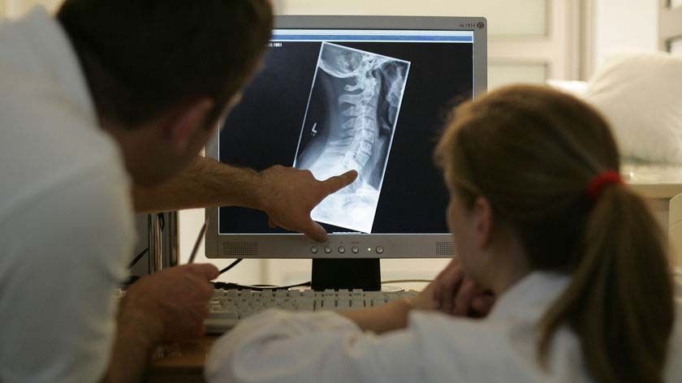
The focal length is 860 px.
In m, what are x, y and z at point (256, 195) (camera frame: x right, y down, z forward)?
(-0.16, 0.01, 1.59)

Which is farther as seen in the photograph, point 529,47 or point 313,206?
point 529,47

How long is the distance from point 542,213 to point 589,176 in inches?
2.5

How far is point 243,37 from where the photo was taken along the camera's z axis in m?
0.95

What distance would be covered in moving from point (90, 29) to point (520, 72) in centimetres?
297

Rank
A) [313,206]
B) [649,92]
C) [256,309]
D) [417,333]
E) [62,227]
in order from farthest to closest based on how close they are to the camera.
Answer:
[649,92] > [313,206] > [256,309] > [417,333] > [62,227]

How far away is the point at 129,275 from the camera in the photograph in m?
1.71

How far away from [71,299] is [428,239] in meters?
0.98

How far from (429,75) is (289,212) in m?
0.39

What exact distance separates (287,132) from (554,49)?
2.24 meters

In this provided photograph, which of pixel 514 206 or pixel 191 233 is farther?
pixel 191 233

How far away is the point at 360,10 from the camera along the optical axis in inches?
141

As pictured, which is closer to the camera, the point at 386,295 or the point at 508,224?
the point at 508,224

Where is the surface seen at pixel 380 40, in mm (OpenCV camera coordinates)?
(77, -294, 1672)

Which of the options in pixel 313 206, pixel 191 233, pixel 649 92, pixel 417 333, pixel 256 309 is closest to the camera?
pixel 417 333

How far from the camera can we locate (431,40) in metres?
1.68

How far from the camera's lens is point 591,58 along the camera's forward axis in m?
3.60

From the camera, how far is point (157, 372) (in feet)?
3.78

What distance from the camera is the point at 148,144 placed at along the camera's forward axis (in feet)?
3.18

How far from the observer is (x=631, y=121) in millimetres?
2369

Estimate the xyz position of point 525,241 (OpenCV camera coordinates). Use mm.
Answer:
(210, 57, 972)

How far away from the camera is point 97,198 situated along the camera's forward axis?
75 cm

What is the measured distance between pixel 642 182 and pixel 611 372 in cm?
96
